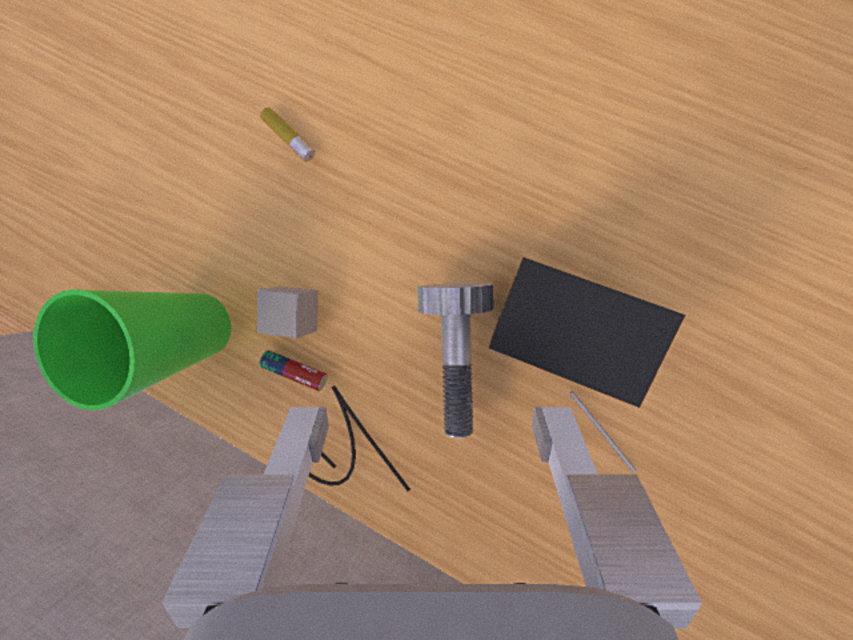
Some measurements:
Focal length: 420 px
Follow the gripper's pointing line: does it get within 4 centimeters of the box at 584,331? No.
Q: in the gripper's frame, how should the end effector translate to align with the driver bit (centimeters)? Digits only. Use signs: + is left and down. -11.6, 10.1
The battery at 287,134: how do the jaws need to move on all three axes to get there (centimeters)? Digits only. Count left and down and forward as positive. 9.8, -6.7, 20.2
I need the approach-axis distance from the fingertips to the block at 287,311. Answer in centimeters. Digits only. 13.6
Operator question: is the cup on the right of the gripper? No.
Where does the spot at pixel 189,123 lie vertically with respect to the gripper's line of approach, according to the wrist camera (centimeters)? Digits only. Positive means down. -7.0
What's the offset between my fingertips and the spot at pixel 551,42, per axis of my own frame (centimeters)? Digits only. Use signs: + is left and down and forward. -7.4, -12.0, 19.6
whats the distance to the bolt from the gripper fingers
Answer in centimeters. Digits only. 11.4
